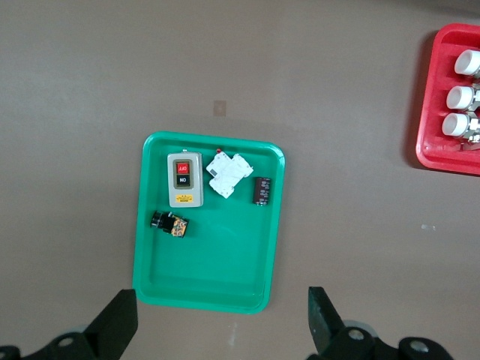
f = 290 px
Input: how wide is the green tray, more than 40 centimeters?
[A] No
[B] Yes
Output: A
